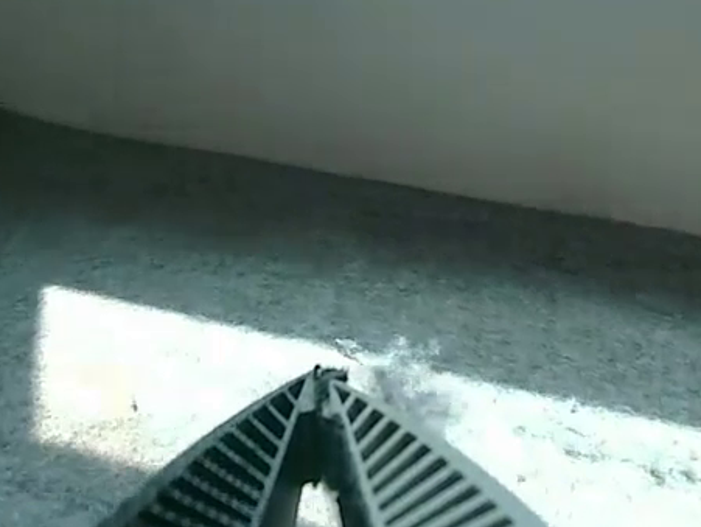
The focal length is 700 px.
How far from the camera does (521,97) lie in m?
0.43

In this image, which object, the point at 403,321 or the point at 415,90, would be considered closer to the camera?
the point at 403,321

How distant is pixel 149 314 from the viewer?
352 mm

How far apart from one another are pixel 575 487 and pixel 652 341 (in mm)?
115

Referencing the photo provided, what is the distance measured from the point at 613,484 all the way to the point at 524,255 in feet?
0.55

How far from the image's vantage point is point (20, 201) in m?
0.44

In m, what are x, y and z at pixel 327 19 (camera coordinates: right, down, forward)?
(-0.015, -0.153, 0.443)

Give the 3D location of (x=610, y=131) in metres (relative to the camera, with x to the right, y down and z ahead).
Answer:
(0.159, -0.081, 0.431)

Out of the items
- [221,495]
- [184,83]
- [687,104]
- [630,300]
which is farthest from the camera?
[184,83]

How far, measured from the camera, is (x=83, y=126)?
537 millimetres

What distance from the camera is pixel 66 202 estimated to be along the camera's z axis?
442 millimetres

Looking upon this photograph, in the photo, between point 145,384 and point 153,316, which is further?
point 153,316

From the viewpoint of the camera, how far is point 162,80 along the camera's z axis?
19.60 inches

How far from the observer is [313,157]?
0.50 metres

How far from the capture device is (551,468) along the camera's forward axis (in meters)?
0.28

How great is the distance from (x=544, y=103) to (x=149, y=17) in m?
0.27

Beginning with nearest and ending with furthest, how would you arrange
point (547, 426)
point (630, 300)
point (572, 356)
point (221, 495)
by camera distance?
point (221, 495), point (547, 426), point (572, 356), point (630, 300)

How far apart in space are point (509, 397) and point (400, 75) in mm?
228

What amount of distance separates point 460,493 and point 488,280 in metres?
0.30

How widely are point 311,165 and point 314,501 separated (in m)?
0.29

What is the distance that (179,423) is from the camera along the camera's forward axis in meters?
0.29

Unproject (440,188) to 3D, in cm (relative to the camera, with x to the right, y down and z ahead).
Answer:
(6.2, -5.1, 48.1)

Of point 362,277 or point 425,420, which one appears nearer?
point 425,420
